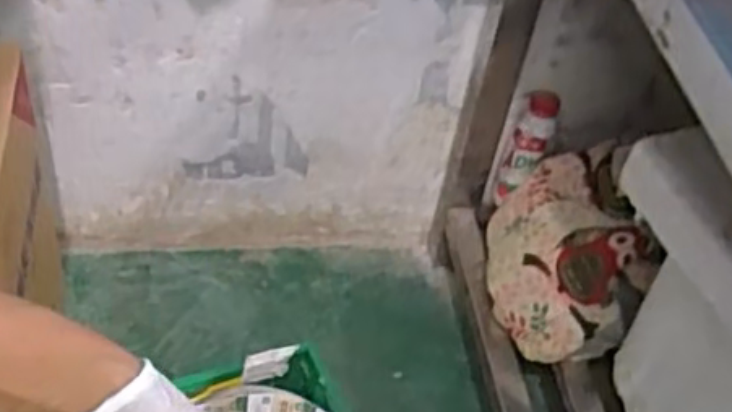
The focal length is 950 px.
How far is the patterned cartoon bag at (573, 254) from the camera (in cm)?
129.0
